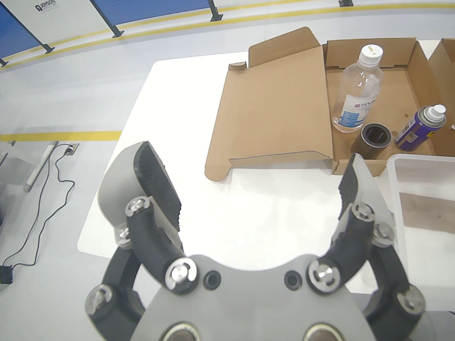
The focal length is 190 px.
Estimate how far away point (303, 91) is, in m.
0.426
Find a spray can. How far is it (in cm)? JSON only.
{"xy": [429, 118], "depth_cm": 29.6}
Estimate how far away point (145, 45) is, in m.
2.279
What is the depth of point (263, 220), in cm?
36.6
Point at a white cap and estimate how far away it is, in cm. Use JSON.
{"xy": [370, 56], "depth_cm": 27.0}
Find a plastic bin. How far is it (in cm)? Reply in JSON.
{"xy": [434, 257], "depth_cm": 28.9}
